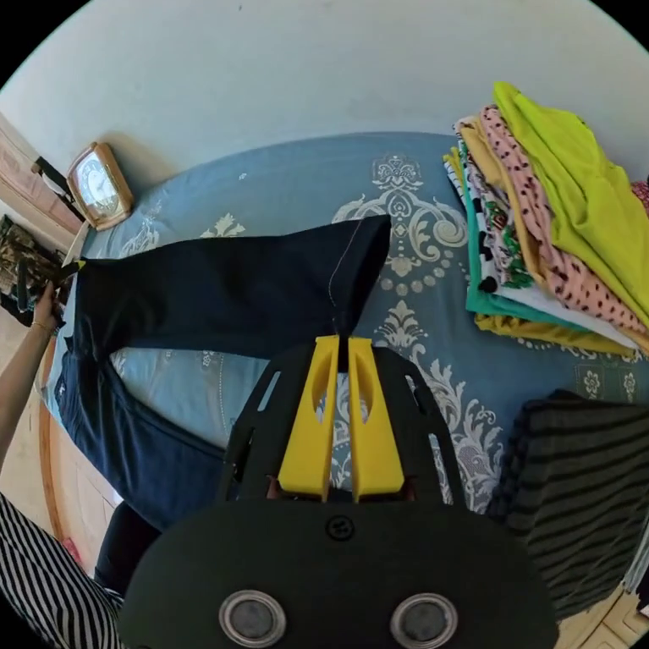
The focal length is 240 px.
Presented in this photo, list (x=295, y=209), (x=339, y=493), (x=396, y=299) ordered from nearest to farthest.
1. (x=339, y=493)
2. (x=396, y=299)
3. (x=295, y=209)

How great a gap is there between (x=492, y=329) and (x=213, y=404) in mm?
449

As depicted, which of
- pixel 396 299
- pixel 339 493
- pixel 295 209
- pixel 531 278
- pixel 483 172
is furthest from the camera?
pixel 295 209

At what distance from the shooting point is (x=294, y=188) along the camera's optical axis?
0.486 meters

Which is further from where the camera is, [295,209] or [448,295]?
[295,209]

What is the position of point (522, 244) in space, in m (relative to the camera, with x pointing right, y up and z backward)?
(0.172, 0.075, -0.158)

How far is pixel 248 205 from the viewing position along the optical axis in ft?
1.668

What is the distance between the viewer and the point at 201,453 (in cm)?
33.4

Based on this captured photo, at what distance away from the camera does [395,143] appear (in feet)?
1.548

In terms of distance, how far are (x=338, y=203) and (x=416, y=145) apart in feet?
0.898

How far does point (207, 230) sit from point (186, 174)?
1.319ft

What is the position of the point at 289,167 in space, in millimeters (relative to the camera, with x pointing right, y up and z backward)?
(-89, 388, -518)

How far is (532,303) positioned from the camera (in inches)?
7.28

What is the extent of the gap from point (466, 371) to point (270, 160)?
66.7cm

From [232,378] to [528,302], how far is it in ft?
1.390

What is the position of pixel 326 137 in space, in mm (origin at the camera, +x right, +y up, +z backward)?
(-3, 508, -536)

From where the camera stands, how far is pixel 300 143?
55.0cm

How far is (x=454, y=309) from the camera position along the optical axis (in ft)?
1.045

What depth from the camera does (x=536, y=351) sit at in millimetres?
263

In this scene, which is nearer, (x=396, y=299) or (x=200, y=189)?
(x=396, y=299)

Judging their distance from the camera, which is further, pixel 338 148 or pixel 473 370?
pixel 338 148

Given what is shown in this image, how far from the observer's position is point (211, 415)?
0.362m

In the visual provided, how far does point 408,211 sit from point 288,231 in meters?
0.229
